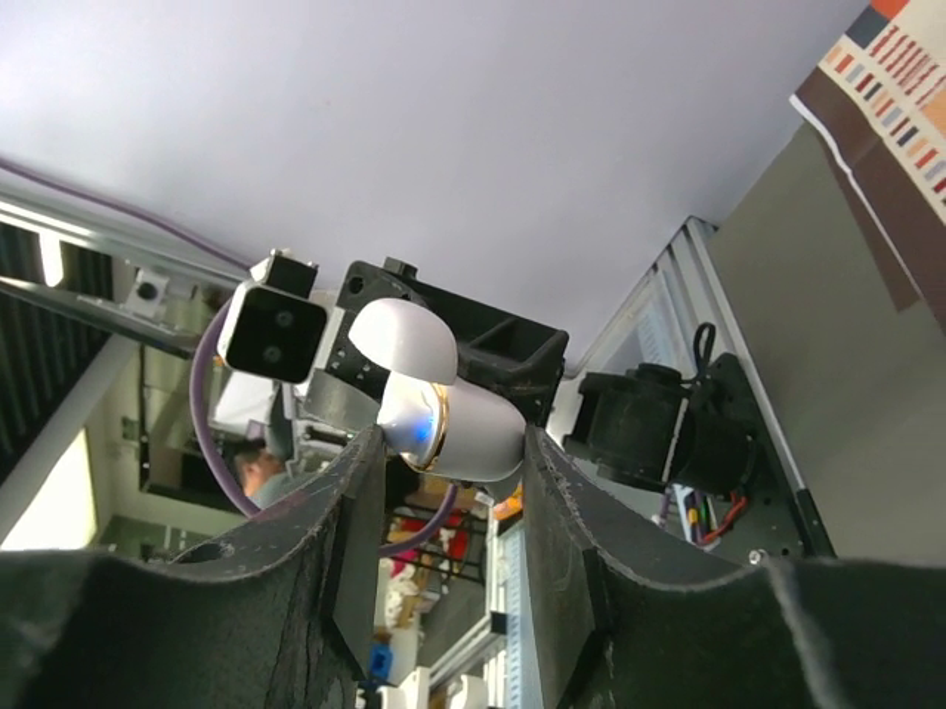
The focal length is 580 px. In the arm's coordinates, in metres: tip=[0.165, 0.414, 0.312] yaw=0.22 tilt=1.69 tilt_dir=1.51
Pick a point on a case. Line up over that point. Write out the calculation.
Case: pixel (473, 436)
Going straight down, the gripper lands at: (458, 437)
Offset right in the picture ≈ 0.005 m
Offset up in the picture ≈ -0.004 m
Picture right, in the arm's axes = (cos(yaw), sin(yaw)) = (cos(0.22), sin(0.22)) = (0.976, 0.218)
Picture up, in the arm's axes = (-sin(yaw), cos(yaw)) = (-0.218, 0.976)
Move = offset right * picture right + offset up * picture up = 0.005 * (0.976, 0.218) + (-0.004) * (-0.218, 0.976) = (0.006, -0.003) m
Goal = tip + move = (0.165, 0.414) + (0.006, -0.003) = (0.171, 0.411) m
Length of the move = sqrt(0.006^2 + (-0.003)^2) = 0.007 m
Lined up before the move (within 0.02 m)? 0.007 < 0.02, so yes
